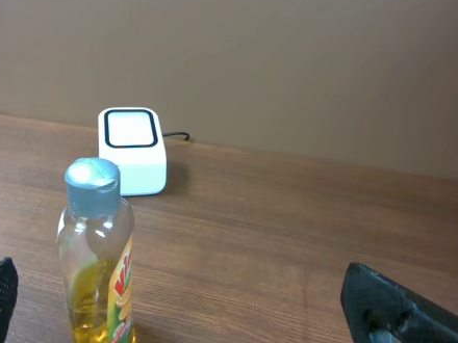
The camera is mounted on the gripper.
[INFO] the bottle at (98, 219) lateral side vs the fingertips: left
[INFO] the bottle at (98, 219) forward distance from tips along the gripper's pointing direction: 4 inches
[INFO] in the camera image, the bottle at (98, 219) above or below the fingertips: above
